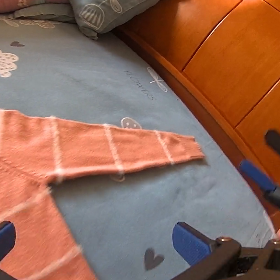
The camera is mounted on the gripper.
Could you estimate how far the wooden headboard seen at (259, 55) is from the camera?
About 0.626 metres.
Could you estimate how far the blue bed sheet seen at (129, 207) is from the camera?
About 0.394 metres.
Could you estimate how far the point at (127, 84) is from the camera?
About 0.681 metres.
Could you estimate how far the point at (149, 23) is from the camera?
About 0.849 metres.
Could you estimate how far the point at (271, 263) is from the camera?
About 0.076 metres.
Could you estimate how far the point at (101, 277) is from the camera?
About 0.287 metres.
